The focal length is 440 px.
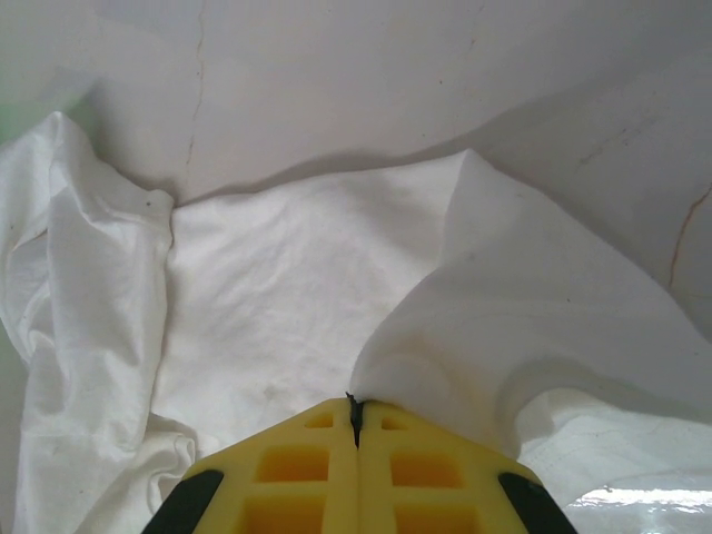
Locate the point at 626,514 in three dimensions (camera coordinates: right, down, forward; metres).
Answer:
(0.089, 0.081, 0.141)

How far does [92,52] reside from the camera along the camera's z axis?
0.331m

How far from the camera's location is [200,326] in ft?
0.847

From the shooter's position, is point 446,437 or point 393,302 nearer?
point 446,437

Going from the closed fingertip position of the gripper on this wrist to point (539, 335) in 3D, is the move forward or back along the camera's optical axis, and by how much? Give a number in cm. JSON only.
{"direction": "forward", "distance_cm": 4.2}

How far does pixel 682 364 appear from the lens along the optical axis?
12.4 centimetres

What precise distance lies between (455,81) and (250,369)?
0.170 meters

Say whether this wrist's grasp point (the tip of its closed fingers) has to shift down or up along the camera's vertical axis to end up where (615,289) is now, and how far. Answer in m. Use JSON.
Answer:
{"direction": "up", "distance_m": 0.027}

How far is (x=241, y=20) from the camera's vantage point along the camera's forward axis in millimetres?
236

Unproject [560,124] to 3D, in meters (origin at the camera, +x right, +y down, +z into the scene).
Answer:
(0.072, -0.050, 0.151)

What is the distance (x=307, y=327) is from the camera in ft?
0.698

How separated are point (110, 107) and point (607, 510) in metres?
0.378

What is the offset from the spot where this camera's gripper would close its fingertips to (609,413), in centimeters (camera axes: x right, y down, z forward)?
(7.3, 0.9, 3.3)

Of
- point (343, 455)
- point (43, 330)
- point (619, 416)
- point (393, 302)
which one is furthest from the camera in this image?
point (43, 330)

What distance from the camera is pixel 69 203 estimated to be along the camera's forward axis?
280mm

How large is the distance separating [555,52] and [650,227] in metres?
0.067

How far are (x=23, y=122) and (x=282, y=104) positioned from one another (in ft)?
1.140

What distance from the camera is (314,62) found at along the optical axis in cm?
21.0

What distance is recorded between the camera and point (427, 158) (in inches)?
7.11

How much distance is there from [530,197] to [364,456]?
0.370 feet

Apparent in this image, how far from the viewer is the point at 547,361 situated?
0.132 metres

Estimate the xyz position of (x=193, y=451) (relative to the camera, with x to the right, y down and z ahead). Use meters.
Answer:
(-0.102, 0.116, 0.274)

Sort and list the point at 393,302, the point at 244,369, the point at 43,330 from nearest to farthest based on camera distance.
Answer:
the point at 393,302 → the point at 244,369 → the point at 43,330

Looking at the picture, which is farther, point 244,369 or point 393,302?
point 244,369

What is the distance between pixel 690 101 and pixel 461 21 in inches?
3.30

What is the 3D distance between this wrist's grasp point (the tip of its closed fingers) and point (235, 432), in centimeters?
16.9

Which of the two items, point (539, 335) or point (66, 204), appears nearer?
point (539, 335)
